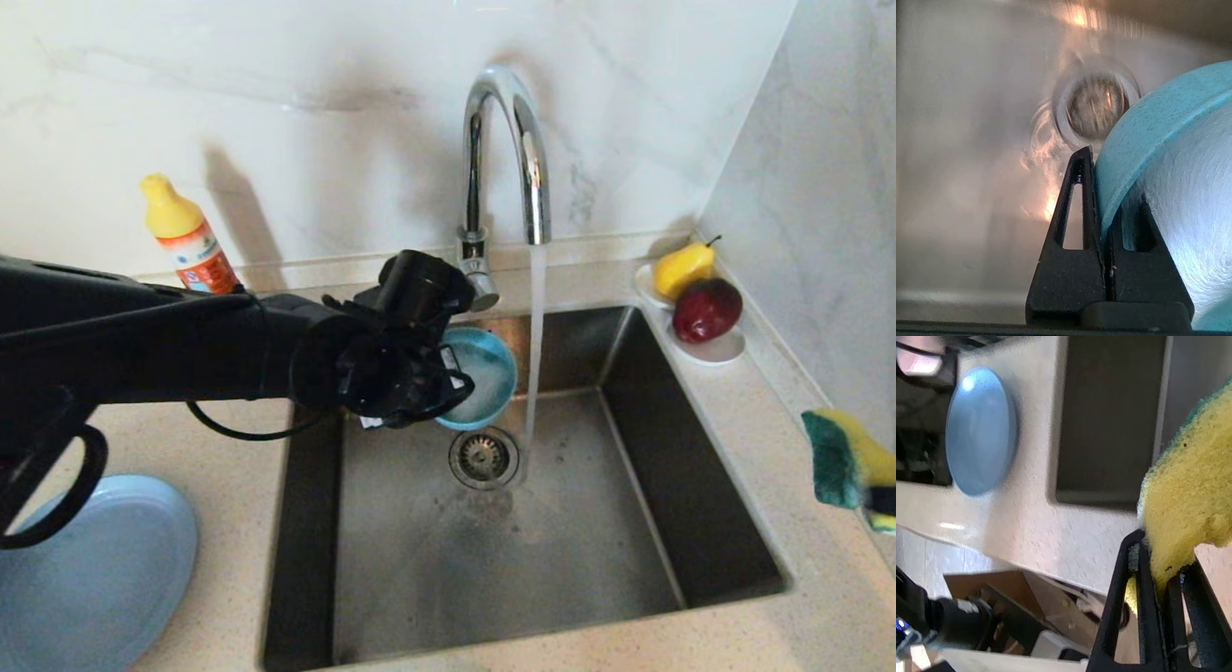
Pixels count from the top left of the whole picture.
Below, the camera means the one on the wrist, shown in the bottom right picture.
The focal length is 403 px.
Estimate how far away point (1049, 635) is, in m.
0.590
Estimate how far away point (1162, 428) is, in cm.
69.1
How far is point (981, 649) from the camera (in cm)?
65.0
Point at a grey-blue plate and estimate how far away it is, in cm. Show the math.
Location: (981, 430)
Edges: (973, 496), (989, 368)
Apparent size = √((989 − 973)² + (496 − 368)²) = 129 px
Real size ≈ 19.7 cm
Depth = focal length × real size ÷ apparent size = 403 × 19.7 ÷ 129 = 61.5 cm
